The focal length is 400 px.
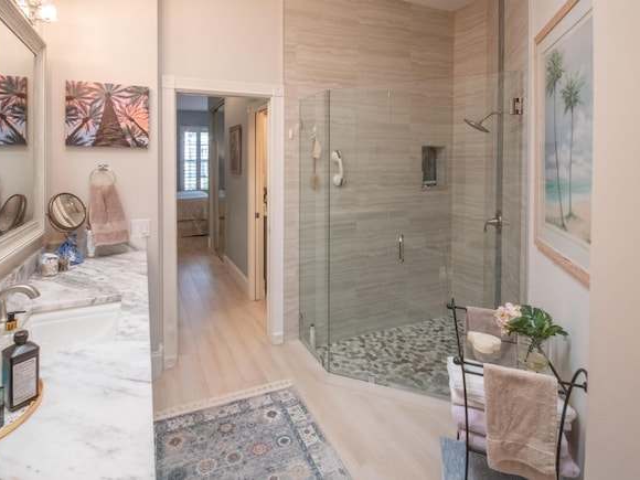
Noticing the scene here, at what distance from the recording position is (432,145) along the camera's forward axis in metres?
3.41

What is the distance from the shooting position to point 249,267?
14.6 ft

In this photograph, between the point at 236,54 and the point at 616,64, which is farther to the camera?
the point at 236,54

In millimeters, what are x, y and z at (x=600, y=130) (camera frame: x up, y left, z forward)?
(211, -542, 788)

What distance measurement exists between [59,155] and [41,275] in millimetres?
811

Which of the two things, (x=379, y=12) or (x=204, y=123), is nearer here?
(x=379, y=12)

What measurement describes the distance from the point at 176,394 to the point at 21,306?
1.26m

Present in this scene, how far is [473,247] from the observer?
3374mm

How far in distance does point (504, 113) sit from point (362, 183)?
1135 mm

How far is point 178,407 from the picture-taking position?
7.75 ft

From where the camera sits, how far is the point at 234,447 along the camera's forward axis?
202 centimetres

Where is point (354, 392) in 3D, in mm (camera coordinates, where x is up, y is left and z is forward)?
(-980, -222, 2572)

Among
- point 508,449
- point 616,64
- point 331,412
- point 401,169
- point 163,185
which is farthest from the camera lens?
point 401,169

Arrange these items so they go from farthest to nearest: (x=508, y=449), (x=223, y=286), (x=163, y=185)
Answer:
(x=223, y=286)
(x=163, y=185)
(x=508, y=449)

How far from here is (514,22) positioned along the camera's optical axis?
257cm

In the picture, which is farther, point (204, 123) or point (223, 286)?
point (204, 123)

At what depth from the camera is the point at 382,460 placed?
195 centimetres

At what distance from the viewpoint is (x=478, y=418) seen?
1612mm

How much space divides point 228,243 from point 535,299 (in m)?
4.38

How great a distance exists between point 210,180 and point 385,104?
4438 mm

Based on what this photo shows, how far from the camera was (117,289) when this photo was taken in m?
1.83

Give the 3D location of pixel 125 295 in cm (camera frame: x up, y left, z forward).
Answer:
(-25, 88, 176)

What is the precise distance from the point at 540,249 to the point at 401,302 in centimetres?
162
